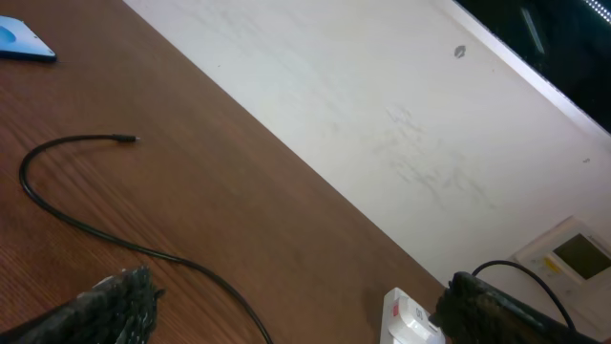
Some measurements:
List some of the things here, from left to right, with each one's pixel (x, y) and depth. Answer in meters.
- white power adapter: [404, 321]; 0.357 m
- white wall thermostat: [575, 263]; 0.548 m

